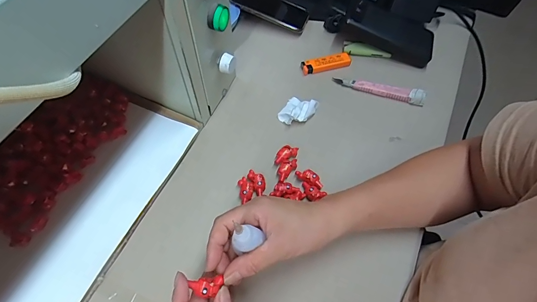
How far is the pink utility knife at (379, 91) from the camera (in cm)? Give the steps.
Edges: (332, 77), (424, 100)
Physical size across the view ~ 14.7 cm
Size in the image = sqrt((424 - 332)**2 + (100 - 77)**2) = 95 px
Focal length ~ 310 px
Depth = focal length * physical size / size in the image = 310 * 14.7 / 95 = 48.0 cm
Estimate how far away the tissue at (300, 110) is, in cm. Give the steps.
Edges: (278, 113), (315, 113)
Physical size across the view ~ 5.4 cm
Size in the image = 315 - 278 = 37 px
Depth = focal length * physical size / size in the image = 310 * 5.4 / 37 = 45.2 cm
